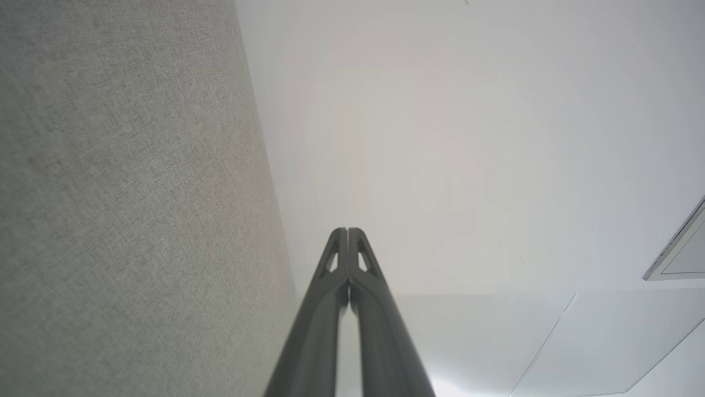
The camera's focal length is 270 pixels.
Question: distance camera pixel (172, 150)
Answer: about 19.9 centimeters

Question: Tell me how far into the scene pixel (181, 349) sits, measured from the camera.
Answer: about 20.7 centimeters

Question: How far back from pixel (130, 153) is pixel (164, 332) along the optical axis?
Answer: about 2.7 centimeters

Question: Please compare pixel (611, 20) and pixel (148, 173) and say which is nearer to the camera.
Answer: pixel (148, 173)

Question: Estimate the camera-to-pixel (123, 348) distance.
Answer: about 15.7 centimeters

